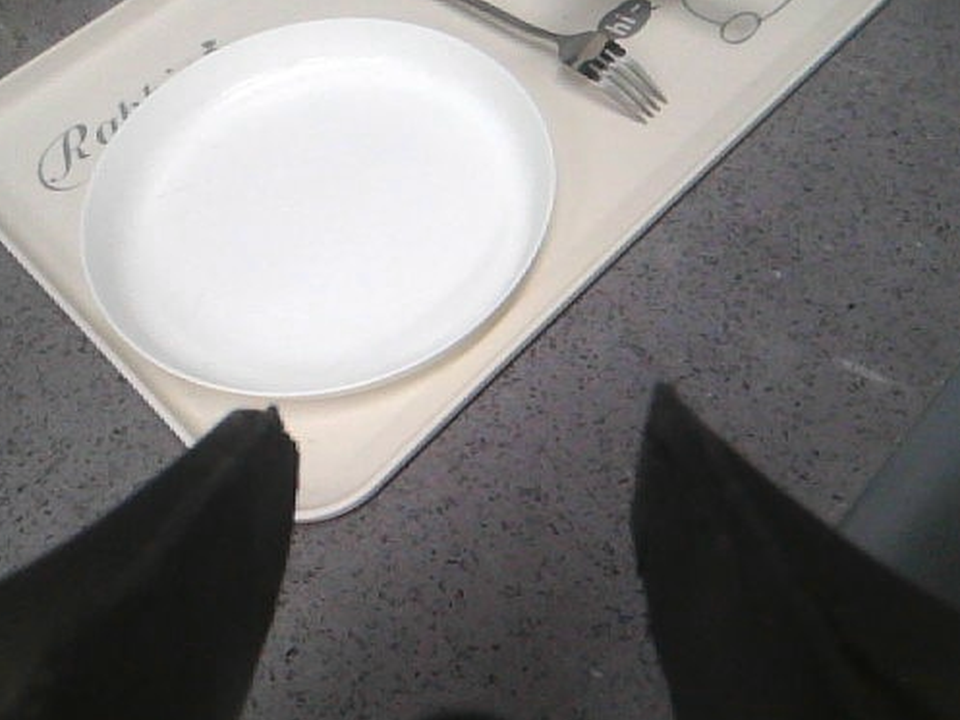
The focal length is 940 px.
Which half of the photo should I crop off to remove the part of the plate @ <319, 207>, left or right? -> Left.
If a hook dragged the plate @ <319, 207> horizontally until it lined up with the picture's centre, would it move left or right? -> Right.
